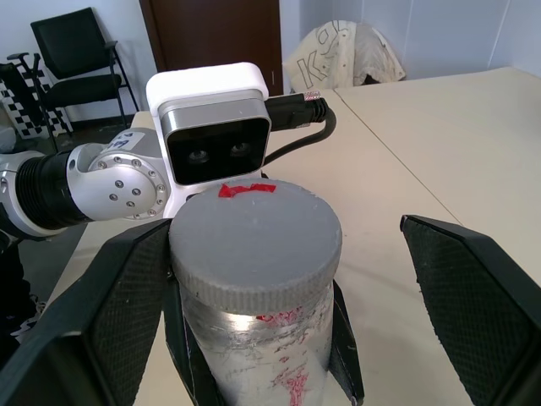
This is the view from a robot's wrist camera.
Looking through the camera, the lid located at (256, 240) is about 3.3 inches away.
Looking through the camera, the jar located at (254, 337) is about 3.2 inches away.
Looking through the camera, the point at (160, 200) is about 8.9 inches away.
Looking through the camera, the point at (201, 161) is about 5.4 inches away.
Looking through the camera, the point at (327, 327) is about 3.8 inches away.
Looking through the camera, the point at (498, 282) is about 2.4 inches away.
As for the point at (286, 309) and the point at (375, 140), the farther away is the point at (375, 140).
